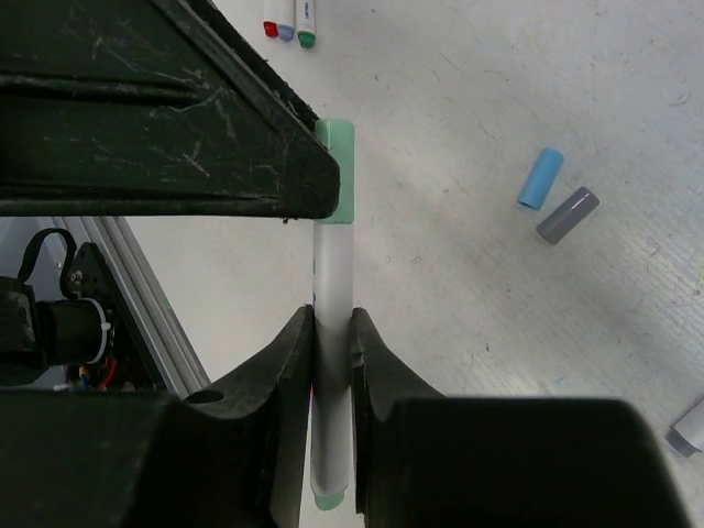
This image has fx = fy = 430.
[request] The green-capped pen at pixel (333, 271) is how far from the camera, in millimeters? No need to be exact.
[reply] roughly 128 mm
[request] Estimate the camera's range to the point at (627, 22). (in millimeters) No need to be exact.
[reply] roughly 212 mm
[request] Depth-wise, the point at (339, 275) or the point at (271, 40): which comes first?
[reply] the point at (339, 275)
[request] Is the point at (290, 294) less than 800 mm out from the lens? Yes or no?
[reply] yes
[request] Find the distance between the point at (319, 145) and the camera. (in millimeters) No need to be exact.
[reply] roughly 94 mm
[request] Tell me the distance from the viewpoint to the point at (328, 157). (in millimeters) No need to be exact.
[reply] roughly 95 mm
